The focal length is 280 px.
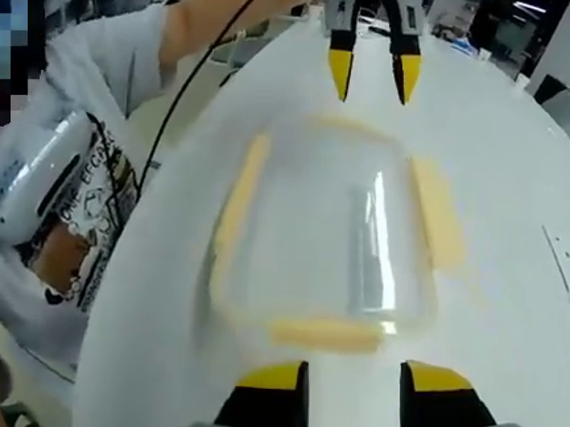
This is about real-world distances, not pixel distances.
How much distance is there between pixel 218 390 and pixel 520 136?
82.9 centimetres

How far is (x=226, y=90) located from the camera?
0.497m

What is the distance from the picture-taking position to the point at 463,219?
0.303 metres

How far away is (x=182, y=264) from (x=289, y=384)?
0.194 meters

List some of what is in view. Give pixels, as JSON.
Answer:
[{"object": "see-through lid", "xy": [333, 232]}, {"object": "person", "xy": [37, 224]}]

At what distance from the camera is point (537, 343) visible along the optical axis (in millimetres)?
186

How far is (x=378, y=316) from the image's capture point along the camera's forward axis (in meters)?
0.221

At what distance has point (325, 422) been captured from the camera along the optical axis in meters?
0.163

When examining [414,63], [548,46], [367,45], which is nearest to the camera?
[414,63]

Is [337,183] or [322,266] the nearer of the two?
[322,266]

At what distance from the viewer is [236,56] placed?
1209 mm

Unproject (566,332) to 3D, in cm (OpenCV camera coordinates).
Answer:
(34.1, 14.4, 18.6)

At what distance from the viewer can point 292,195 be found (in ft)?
1.029

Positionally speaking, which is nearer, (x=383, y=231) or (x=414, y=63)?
(x=414, y=63)

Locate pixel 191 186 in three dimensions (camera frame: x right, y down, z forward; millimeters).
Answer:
(-112, -33, 320)

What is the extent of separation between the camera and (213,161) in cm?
35.0

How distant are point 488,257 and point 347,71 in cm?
26.5

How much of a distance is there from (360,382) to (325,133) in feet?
1.093
